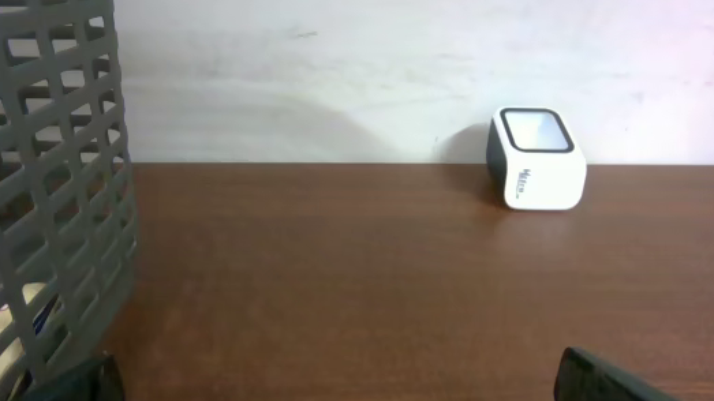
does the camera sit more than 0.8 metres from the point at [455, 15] nope
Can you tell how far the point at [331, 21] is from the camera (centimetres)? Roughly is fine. roughly 56 centimetres
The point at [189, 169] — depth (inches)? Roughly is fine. roughly 24 inches
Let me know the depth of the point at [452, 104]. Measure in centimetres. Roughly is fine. roughly 61 centimetres
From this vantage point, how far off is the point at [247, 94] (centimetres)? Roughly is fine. roughly 60 centimetres
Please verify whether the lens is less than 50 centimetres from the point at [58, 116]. yep
